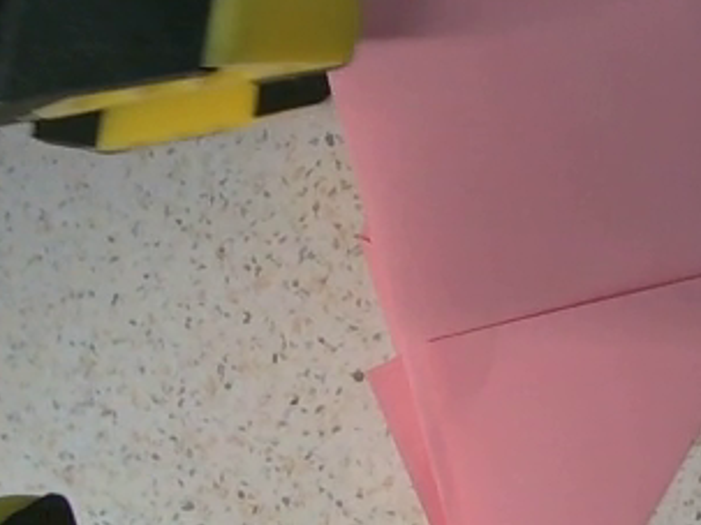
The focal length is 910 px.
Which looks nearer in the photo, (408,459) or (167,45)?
(167,45)

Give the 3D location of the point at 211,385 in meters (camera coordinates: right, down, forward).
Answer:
(-0.042, 0.038, 0.295)

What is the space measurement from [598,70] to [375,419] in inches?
4.48

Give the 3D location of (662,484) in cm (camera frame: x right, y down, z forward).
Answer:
(7.4, 5.3, 20.9)

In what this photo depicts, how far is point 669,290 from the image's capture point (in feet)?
0.703

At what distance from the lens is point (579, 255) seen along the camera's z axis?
22.6 cm

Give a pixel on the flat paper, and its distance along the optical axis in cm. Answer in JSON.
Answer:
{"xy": [561, 269], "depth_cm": 22.8}

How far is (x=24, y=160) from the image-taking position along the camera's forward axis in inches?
14.59

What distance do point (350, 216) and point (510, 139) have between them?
0.062 m

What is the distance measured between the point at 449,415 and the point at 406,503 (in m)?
0.029

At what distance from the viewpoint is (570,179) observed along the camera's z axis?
0.749 feet

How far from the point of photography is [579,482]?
0.220 meters

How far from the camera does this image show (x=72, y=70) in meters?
0.159

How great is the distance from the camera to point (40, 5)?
0.517 ft

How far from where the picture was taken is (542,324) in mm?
229

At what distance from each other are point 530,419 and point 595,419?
0.055 ft

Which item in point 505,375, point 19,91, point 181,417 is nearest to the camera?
point 19,91
